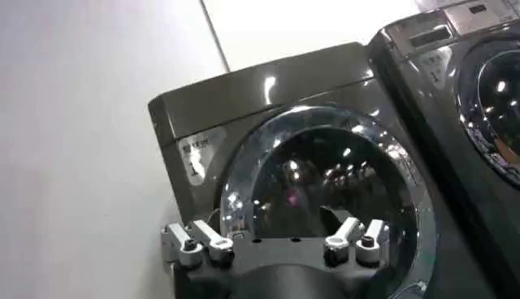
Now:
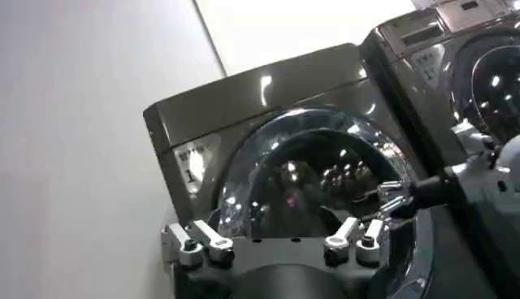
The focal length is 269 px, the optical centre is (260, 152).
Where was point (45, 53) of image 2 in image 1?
[50, 45]
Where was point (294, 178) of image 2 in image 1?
[296, 176]
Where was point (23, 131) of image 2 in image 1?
[25, 122]
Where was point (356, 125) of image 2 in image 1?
[361, 124]
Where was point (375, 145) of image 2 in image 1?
[380, 145]
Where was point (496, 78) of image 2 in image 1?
[502, 83]
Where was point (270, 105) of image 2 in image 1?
[274, 101]
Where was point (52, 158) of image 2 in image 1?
[53, 149]
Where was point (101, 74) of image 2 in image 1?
[105, 68]
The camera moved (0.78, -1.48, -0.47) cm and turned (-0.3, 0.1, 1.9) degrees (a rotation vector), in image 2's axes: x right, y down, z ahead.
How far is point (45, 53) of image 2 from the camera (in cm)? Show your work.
Same point in image 1: (50, 45)
Lens distortion: small
Without the rotation = (50, 45) rotated by (0.3, -0.1, -1.9) degrees = (45, 50)
Parallax in y = 50 - 53 = -3 px, too small to triangulate
Depth ≈ 153.1 cm
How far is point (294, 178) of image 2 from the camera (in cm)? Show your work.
Same point in image 1: (296, 176)
Lens distortion: small
Without the rotation = (296, 176) rotated by (0.3, -0.1, -1.9) degrees = (296, 173)
Parallax in y = 173 - 178 = -5 px, too small to triangulate
Depth ≈ 70.7 cm
